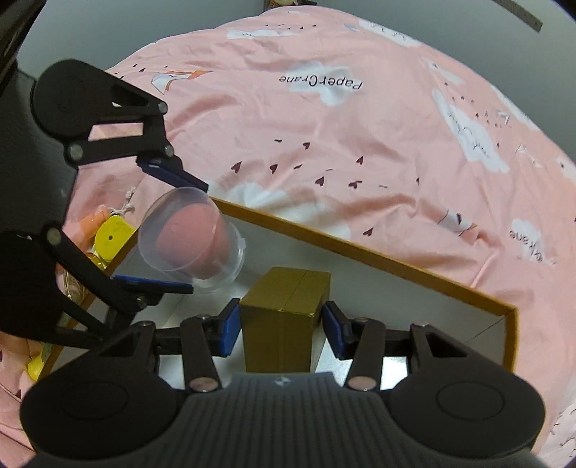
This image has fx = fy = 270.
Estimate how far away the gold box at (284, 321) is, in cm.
12.8
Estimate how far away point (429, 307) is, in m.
0.19
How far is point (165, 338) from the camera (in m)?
0.08
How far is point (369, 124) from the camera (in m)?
0.39
